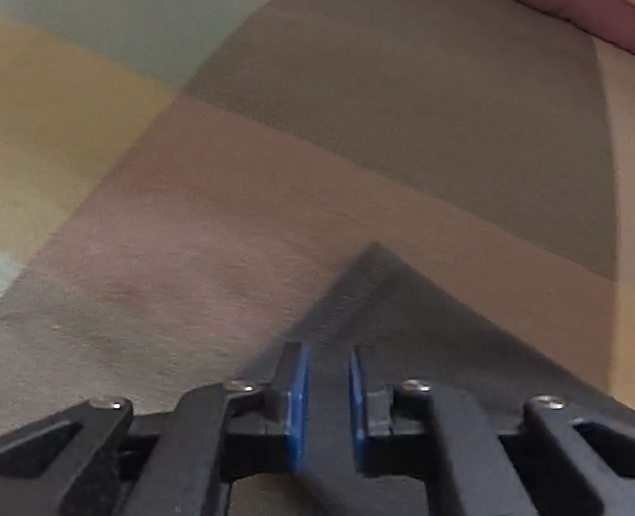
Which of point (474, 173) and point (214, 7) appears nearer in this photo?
point (474, 173)

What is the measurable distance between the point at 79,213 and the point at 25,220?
0.021m

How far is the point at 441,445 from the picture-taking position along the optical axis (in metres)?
0.087

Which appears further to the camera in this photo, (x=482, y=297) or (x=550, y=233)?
(x=550, y=233)

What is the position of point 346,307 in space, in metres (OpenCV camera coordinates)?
(0.010, 0.018, 0.216)

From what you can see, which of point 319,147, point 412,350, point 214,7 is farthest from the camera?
point 214,7

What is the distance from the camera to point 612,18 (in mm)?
422

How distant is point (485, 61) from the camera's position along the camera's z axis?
34.1 cm

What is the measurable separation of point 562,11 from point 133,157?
363mm

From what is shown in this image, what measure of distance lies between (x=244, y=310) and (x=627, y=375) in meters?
0.159

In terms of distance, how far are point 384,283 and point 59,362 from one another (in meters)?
0.118

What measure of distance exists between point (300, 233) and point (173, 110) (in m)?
0.081

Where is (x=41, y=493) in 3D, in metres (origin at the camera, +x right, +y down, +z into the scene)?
(-0.035, 0.030, 0.068)

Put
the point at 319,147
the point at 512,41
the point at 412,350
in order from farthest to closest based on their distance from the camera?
the point at 512,41
the point at 319,147
the point at 412,350

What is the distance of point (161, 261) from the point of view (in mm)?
210

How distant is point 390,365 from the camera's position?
197mm

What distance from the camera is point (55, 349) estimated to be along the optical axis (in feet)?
0.594

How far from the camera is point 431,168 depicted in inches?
10.72

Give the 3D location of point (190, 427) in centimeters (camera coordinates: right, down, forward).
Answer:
(-2.0, 2.6, 9.1)

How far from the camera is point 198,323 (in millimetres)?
200

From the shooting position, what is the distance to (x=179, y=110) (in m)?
0.255

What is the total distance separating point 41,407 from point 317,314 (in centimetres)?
9.8
